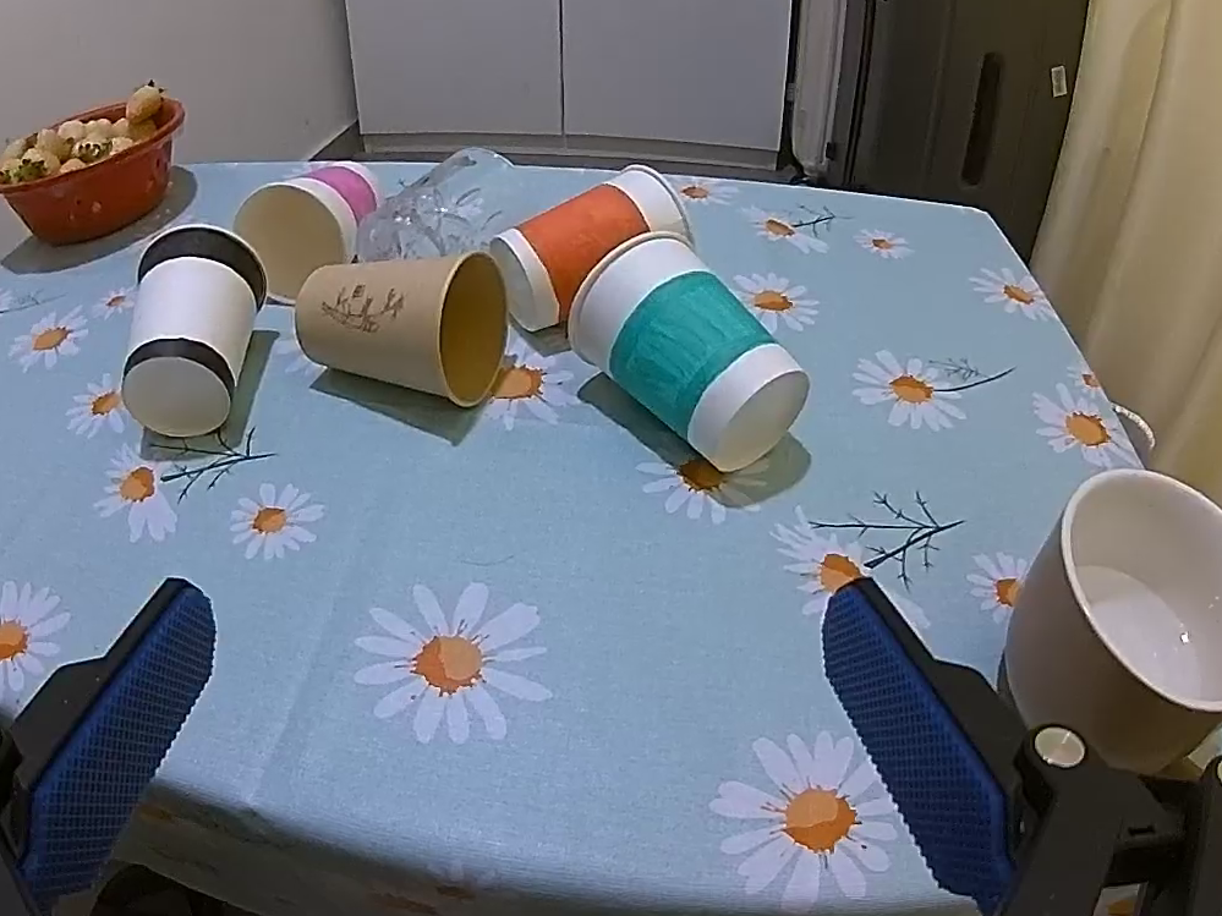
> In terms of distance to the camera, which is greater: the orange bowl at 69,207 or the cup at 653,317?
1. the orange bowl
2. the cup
1.
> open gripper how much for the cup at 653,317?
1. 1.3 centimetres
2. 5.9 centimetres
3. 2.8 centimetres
2.
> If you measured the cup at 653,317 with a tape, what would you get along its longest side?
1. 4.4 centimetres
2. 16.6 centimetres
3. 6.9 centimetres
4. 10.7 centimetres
4.
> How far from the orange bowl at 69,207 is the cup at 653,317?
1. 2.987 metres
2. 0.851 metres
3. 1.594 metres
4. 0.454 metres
4.
